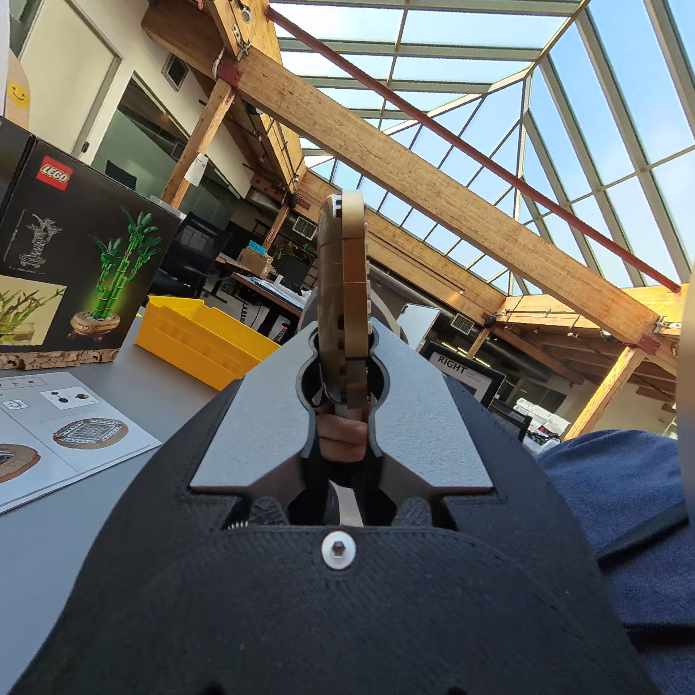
Prompt: whats closer to the camera pixel [203, 429] or pixel [573, 93]
Response: Pixel [203, 429]

Prompt: i need the depth for pixel [675, 224]
Answer in feet. Roughly is fine.
Response: Roughly 15 feet

Prompt: Report the depth value at pixel [312, 116]. Answer in feet. Roughly is fine.
Response: Roughly 14 feet

Prompt: At what distance from the camera does pixel [605, 324] appear? Answer in feet. Roughly is fine.
Response: Roughly 15 feet

Prompt: Based on this photo, what's the distance between pixel [203, 429] and pixel [605, 324]? Answer in feet. Roughly is fine.
Response: Roughly 20 feet

Prompt: Please estimate how far pixel [312, 116] lies from pixel [675, 224]. Answer in feet. Roughly is fine.
Response: Roughly 19 feet

Prompt: Pixel [691, 589] and pixel [131, 265]: which is further from the camera?
Response: Pixel [131, 265]

